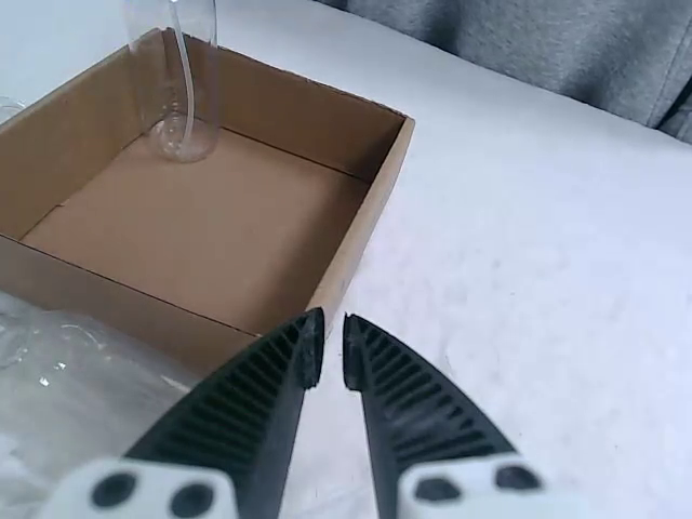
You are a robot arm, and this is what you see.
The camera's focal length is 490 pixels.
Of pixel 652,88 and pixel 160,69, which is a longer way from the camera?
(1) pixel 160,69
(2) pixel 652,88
2

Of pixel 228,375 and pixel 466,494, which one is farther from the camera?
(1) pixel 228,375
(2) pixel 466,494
1

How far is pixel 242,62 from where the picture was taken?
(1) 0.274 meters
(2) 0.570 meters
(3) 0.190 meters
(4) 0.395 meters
1

